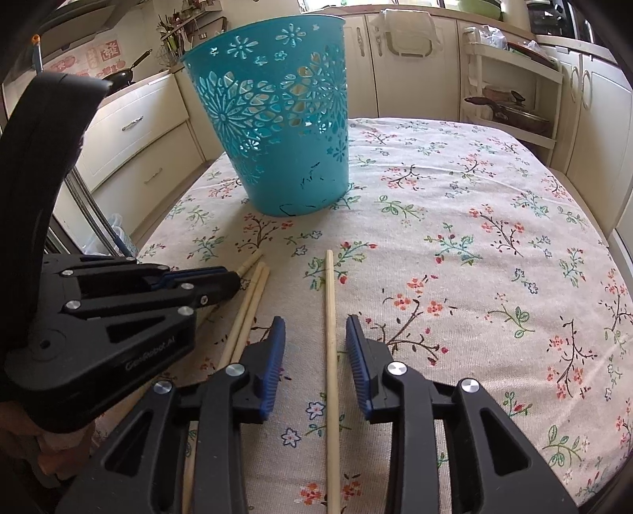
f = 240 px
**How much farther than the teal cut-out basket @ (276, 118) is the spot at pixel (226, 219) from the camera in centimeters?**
8.6

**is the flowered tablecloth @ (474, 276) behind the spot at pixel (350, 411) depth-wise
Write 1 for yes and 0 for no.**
1

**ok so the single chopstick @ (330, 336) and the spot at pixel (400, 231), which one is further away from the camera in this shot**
spot at pixel (400, 231)

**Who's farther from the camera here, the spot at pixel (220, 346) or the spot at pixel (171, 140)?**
spot at pixel (171, 140)

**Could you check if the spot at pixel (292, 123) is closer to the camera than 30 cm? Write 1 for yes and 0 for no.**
1

